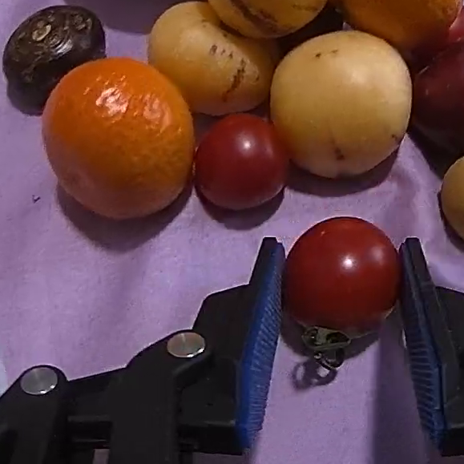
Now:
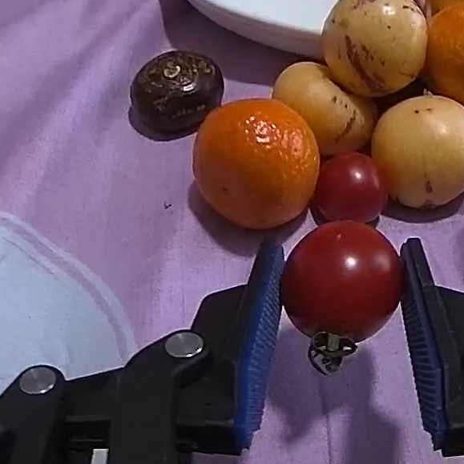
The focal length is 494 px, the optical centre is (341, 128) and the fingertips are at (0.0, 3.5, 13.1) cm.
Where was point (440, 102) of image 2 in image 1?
[352, 41]
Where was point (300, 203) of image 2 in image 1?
[173, 183]
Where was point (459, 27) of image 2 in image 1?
out of view
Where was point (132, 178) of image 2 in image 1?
out of view
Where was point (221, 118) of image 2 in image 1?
[66, 86]
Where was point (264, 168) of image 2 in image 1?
[113, 145]
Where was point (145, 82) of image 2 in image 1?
[13, 50]
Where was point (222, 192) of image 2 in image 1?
[75, 178]
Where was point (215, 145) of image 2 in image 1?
[58, 121]
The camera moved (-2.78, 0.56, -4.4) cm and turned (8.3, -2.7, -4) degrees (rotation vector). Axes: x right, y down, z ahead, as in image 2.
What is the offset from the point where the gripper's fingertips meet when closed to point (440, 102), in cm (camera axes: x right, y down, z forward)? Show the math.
Same point in image 1: (352, 41)
Lens distortion: small
With the camera's turn undone = (352, 41) rotated by (-8.3, 2.7, 4) degrees = (379, 115)
Parallax in x = 379 − 440 = -61 px
Pixels from centre = 379 − 341 = 38 px
Depth = (focal length × move right − pixels from centre × move ahead) ÷ parallax = (494 × (-2.78) − 38 × (-4.4)) ÷ (-61) = (-1373.32 − (-167.2)) ÷ (-61) = -1206.12 ÷ (-61) = 19.8 cm
Right of the camera = (x − centre x) × depth ÷ focal length = (440 − 341) × 19.8 ÷ 494 = 4.0 cm
Down from the camera = (y − centre y) × depth ÷ focal length = (102 − 128) × 19.8 ÷ 494 = -1.0 cm
Offset = (right, down, depth) − fingertips = (4.0, -1.0, 19.8) − (0.0, 3.5, 13.1) = (4.0, -4.5, 6.7) cm
Between the fingers? no
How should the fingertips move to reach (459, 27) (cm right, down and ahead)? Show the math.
Same point in image 1: out of view, so can't triangulate
Estimated depth ≈ 19.5 cm
Right of the camera ≈ 4.8 cm
Down from the camera ≈ -4.1 cm
Offset = (right, down, depth) − fingertips = (4.8, -4.1, 19.5) − (0.0, 3.5, 13.1) = (4.8, -7.6, 6.4) cm
Between the fingers? no
